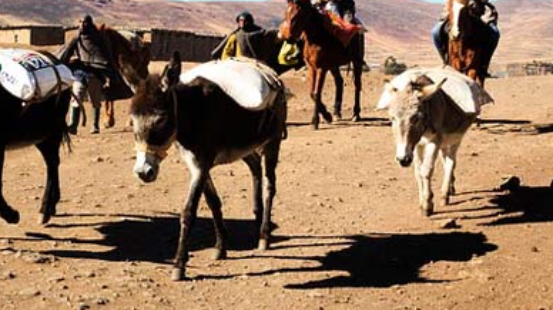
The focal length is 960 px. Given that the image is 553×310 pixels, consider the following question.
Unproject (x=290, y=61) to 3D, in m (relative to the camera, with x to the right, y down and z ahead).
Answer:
(0.24, -1.75, 17.90)

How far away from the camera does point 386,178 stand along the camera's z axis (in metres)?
12.8

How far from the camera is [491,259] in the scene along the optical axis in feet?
30.0

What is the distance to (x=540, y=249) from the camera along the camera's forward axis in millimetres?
9522

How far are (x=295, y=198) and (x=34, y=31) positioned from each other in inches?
1129

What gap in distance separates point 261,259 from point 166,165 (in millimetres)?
5303

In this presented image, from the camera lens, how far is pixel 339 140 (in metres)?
15.7

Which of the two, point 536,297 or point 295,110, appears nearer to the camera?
point 536,297

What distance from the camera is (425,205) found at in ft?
34.9

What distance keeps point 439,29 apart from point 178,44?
74.5 ft

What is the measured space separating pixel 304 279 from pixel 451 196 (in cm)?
372

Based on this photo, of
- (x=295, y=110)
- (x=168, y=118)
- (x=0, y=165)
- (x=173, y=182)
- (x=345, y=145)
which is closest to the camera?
(x=168, y=118)

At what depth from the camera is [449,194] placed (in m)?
11.4

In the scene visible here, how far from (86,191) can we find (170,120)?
4.24 meters

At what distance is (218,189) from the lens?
1222cm

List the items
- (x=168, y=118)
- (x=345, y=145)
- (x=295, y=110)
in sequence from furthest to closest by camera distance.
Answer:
(x=295, y=110)
(x=345, y=145)
(x=168, y=118)

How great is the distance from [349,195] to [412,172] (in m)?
1.63

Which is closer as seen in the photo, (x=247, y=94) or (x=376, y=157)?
(x=247, y=94)

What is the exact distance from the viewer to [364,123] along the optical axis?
18206mm

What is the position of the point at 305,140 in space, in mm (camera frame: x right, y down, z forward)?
(470, -256, 15961)

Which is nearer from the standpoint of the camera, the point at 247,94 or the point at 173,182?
the point at 247,94

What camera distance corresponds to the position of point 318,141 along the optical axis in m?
15.7

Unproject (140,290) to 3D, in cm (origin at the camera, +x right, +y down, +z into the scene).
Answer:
(-115, 114, 804)
